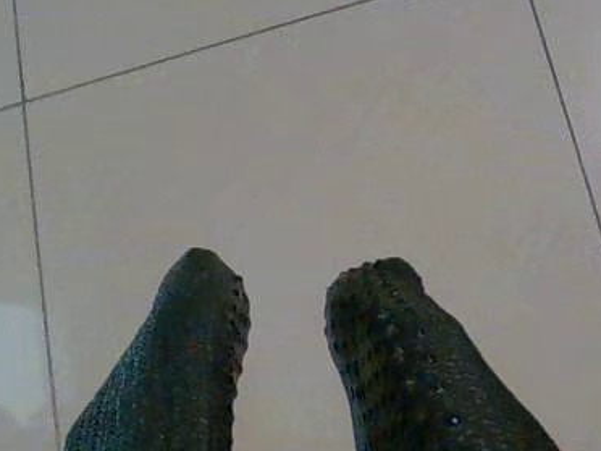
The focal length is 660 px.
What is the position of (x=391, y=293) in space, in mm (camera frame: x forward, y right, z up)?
(85, 12, -9)

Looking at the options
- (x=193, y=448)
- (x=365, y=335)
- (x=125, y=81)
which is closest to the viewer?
(x=193, y=448)

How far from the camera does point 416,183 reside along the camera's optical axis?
0.66m

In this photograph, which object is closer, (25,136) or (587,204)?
(587,204)

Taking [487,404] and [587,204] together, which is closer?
[487,404]

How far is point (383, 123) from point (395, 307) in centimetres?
62.1

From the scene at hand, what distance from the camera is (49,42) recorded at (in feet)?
2.61

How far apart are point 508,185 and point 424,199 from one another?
81mm

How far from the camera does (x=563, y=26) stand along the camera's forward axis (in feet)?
2.22

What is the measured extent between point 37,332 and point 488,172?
0.52m

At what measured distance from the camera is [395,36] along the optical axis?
70.8cm

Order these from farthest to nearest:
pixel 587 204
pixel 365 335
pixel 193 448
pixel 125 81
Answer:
1. pixel 125 81
2. pixel 587 204
3. pixel 365 335
4. pixel 193 448

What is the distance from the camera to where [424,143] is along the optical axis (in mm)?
673

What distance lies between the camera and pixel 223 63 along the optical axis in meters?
0.75

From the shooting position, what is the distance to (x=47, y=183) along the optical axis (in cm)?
75.5

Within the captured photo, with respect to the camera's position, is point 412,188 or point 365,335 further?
point 412,188

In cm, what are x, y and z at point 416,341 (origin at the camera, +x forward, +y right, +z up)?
(7.4, 1.3, -1.3)

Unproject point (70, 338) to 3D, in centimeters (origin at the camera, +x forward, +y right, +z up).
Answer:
(70.8, -26.0, -12.8)

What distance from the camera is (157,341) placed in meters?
0.07

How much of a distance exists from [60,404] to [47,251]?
17.7 cm

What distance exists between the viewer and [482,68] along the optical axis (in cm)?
68.0

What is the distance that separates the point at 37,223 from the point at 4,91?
18.5 centimetres
